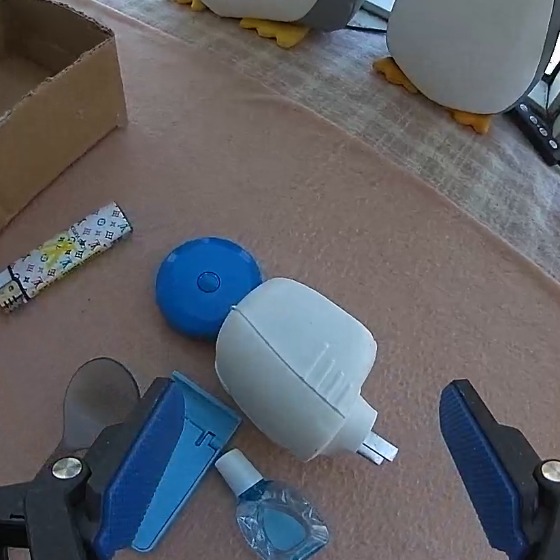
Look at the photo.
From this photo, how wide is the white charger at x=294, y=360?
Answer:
Around 5.3 cm.
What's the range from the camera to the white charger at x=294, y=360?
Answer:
Around 13.8 cm.
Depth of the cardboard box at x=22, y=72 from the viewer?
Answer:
Around 23.8 cm.
